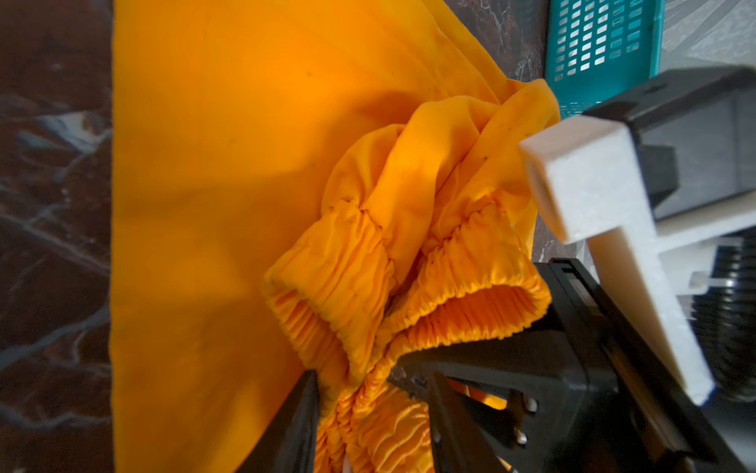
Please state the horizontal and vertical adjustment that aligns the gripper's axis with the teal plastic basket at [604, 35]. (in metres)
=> 0.253 meters to the right / 0.140 meters up
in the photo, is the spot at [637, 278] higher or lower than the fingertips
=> higher
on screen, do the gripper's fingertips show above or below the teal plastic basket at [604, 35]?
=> below
